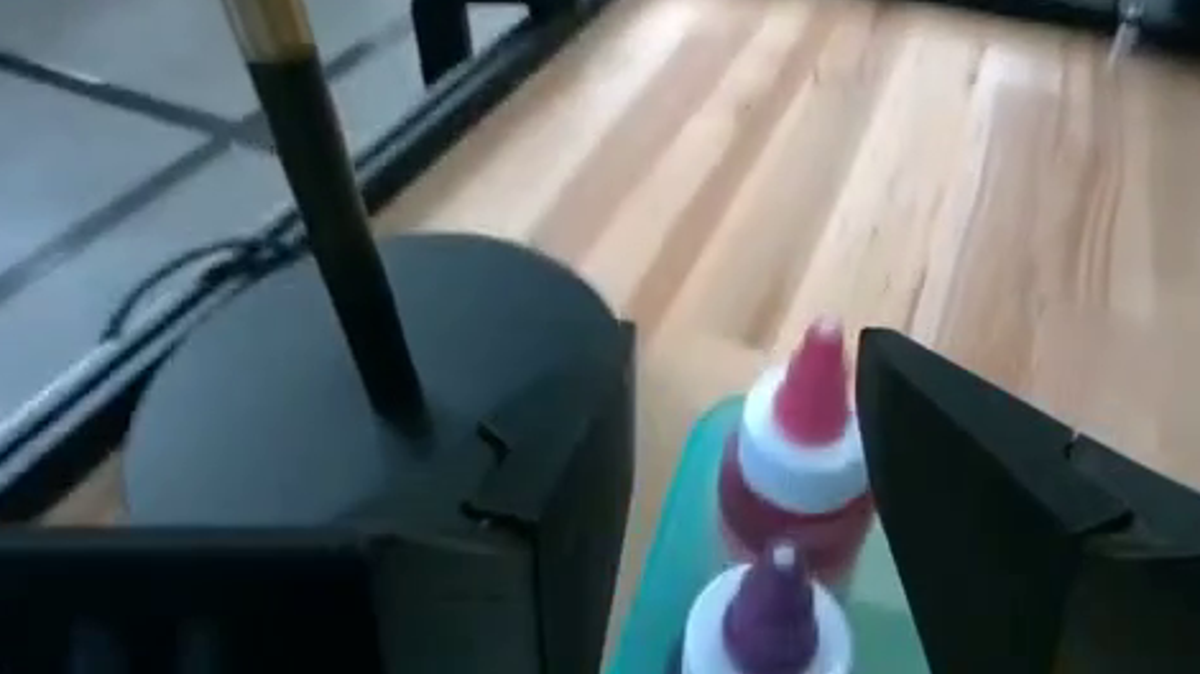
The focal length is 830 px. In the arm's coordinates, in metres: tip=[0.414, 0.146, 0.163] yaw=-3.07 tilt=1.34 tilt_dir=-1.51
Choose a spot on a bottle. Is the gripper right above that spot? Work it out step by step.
Bottle: at (792, 483)
Going straight down, the gripper lands at: (747, 566)
Error right in the picture ≈ 0.011 m
Error up in the picture ≈ 0.024 m
Picture right, in the arm's axes = (cos(yaw), sin(yaw)) = (cos(-3.07), sin(-3.07)) = (-0.997, -0.072)
Picture up, in the arm's axes = (-sin(yaw), cos(yaw)) = (0.072, -0.997)
Move = error right · picture right + error up · picture up = 0.011 · (-0.997, -0.072) + 0.024 · (0.072, -0.997) = (-0.009, -0.025) m
New position = tip + move = (0.414, 0.146) + (-0.009, -0.025) = (0.405, 0.121) m
Length of the move = √((-0.009)² + (-0.025)²) = 0.027 m
Lined up (within 0.02 m)? 0.027 ≥ 0.02, so no
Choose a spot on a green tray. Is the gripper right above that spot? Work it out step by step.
Green tray: at (690, 552)
Going straight down, the gripper lands at: (747, 566)
Error right in the picture ≈ -0.007 m
Error up in the picture ≈ 0.069 m
Picture right, in the arm's axes = (cos(yaw), sin(yaw)) = (cos(-3.07), sin(-3.07)) = (-0.997, -0.072)
Picture up, in the arm's axes = (-sin(yaw), cos(yaw)) = (0.072, -0.997)
Move = error right · picture right + error up · picture up = -0.007 · (-0.997, -0.072) + 0.069 · (0.072, -0.997) = (0.012, -0.068) m
New position = tip + move = (0.414, 0.146) + (0.012, -0.068) = (0.426, 0.078) m
Length of the move = √(0.012² + (-0.068)²) = 0.069 m
Lined up (within 0.02 m)? 0.069 ≥ 0.02, so no
